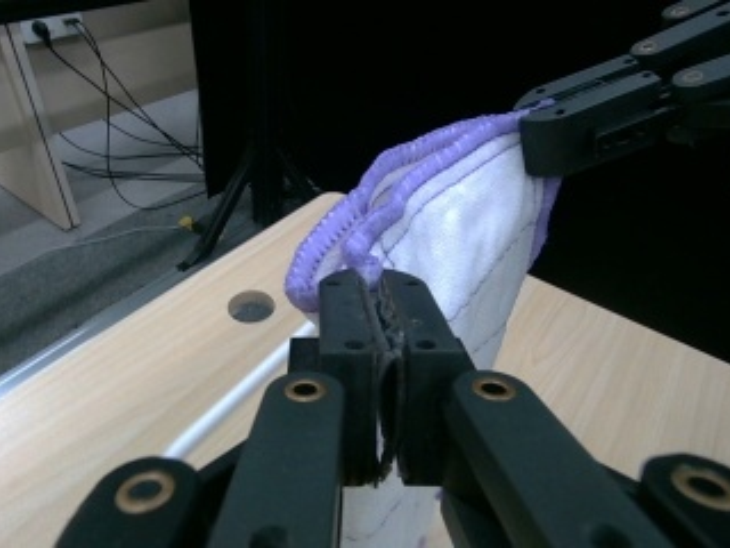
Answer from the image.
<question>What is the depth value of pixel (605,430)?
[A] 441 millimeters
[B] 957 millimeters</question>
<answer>A</answer>
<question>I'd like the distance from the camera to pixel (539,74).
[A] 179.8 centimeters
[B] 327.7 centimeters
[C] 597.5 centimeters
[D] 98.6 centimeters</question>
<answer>D</answer>
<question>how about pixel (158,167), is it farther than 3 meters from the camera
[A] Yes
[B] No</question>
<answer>B</answer>
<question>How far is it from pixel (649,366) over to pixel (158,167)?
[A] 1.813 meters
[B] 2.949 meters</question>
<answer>A</answer>
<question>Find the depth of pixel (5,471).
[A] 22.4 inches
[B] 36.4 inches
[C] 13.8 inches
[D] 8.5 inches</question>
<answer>C</answer>
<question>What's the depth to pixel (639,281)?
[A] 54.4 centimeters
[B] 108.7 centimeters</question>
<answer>B</answer>
